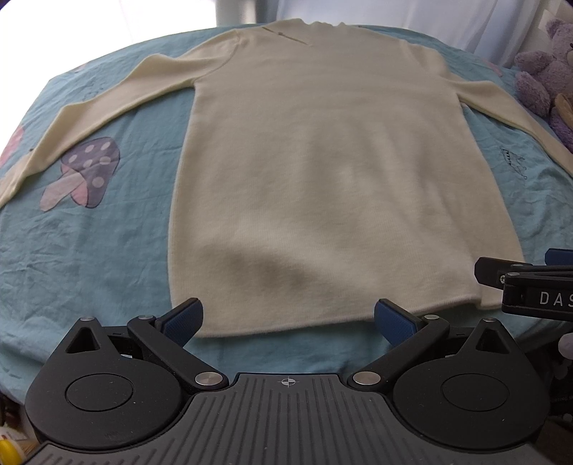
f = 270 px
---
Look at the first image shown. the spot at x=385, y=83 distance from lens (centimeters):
32
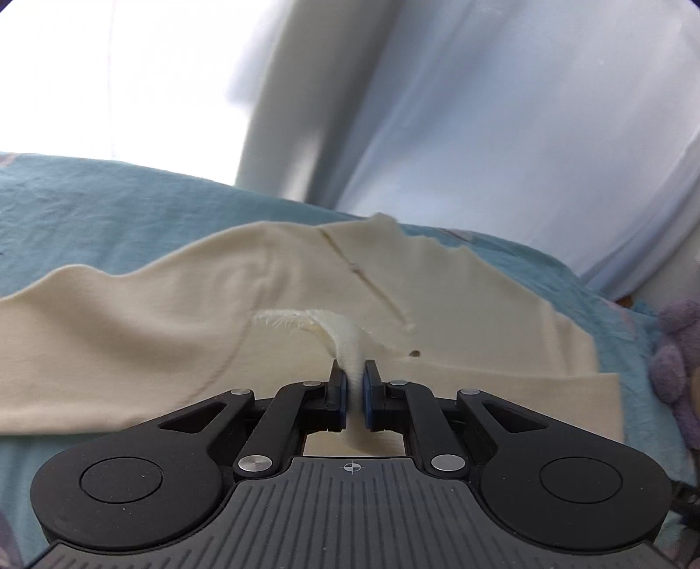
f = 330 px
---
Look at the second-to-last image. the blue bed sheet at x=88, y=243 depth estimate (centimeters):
21
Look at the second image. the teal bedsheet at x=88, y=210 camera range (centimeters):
22
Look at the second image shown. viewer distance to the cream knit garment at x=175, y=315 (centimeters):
20
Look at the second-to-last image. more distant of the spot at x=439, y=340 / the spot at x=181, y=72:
spot at x=181, y=72
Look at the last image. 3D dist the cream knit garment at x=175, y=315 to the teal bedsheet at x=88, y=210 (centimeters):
15
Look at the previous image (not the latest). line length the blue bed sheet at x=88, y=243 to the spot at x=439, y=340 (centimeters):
29
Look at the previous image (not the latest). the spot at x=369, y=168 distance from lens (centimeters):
25
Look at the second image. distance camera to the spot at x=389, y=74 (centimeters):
30
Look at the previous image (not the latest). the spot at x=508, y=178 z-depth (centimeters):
27
